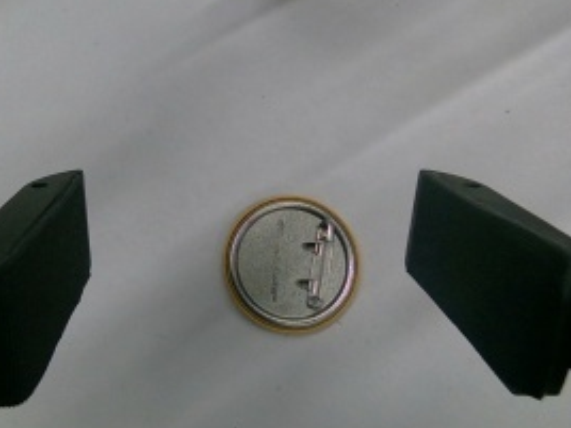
[request] Planning a pinch grasp: is the round pin badge narrower than the 2.6 in finger gap? Return a boolean.
[reply] True
